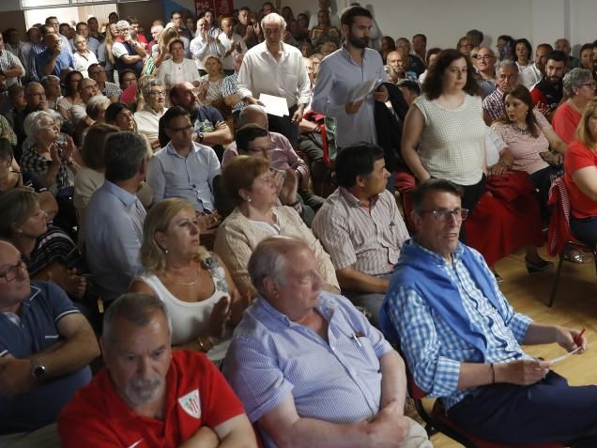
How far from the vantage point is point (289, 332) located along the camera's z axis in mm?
2242

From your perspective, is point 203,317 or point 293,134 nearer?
point 203,317

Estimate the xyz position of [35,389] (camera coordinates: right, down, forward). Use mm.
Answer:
(-779, 488, 2312)

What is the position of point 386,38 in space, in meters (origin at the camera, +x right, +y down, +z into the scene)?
(1.18, -2.49, 10.24)

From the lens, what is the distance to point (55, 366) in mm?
2338

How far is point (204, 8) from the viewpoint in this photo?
49.1ft

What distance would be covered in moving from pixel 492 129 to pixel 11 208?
3313 mm

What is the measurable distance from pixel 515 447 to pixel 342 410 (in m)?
0.60

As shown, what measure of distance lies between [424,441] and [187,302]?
36.1 inches

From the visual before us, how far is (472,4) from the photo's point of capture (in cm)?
1037

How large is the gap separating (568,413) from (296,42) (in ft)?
36.6

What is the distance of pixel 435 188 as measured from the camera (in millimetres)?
2595

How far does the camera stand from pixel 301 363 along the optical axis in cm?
220

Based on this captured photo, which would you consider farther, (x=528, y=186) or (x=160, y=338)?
(x=528, y=186)

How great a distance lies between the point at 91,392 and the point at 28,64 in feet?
33.9

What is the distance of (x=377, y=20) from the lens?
41.3ft

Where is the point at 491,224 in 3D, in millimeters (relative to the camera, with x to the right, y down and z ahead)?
(1152, -1, 4574)

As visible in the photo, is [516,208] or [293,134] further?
[293,134]

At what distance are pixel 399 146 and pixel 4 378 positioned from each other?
3.23m

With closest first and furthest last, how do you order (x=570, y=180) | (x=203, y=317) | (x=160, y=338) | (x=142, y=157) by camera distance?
(x=160, y=338) → (x=203, y=317) → (x=142, y=157) → (x=570, y=180)

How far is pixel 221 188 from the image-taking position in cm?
410

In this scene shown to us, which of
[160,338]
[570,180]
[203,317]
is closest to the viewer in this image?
[160,338]

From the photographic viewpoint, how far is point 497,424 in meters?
2.38
